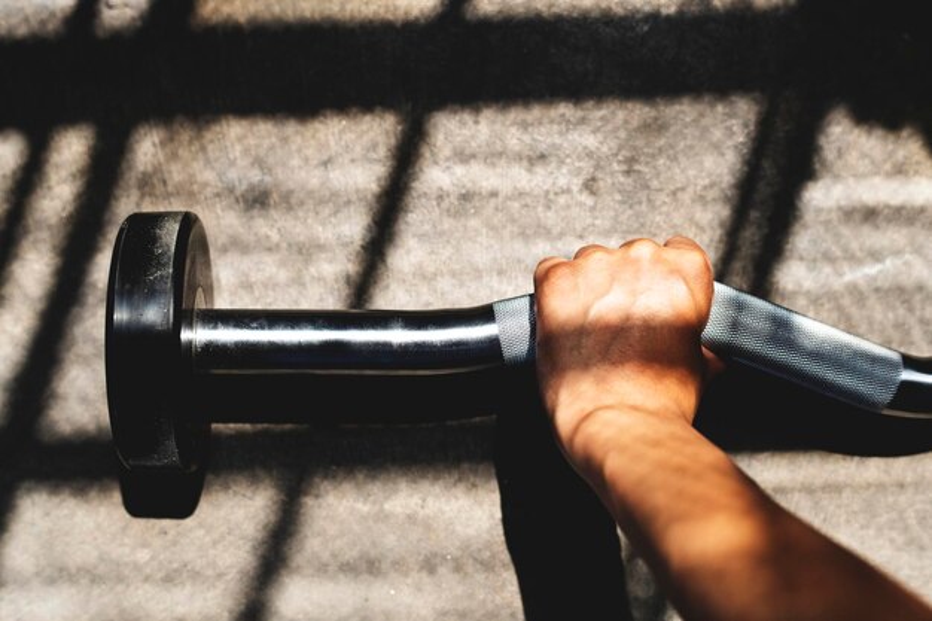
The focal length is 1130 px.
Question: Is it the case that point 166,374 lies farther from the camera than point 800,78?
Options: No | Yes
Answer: No

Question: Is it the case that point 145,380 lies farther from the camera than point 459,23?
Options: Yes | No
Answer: No

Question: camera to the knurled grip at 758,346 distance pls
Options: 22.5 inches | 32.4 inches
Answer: 22.5 inches

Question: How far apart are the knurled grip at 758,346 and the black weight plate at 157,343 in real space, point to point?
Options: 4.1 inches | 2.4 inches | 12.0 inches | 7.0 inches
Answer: 12.0 inches

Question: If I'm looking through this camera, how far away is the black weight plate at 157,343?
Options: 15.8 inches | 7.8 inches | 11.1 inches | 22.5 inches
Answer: 22.5 inches

